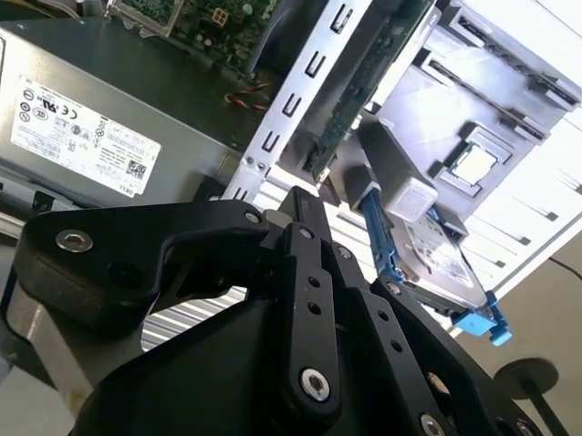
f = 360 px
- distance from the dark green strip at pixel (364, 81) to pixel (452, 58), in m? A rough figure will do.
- roughly 0.10 m
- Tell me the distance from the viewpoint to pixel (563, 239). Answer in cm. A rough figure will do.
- roughly 43 cm
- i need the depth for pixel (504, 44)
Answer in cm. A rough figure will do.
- roughly 31 cm
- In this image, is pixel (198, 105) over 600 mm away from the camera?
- no
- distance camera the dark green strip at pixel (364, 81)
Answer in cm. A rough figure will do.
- roughly 28 cm
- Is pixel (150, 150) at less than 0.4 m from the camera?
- yes
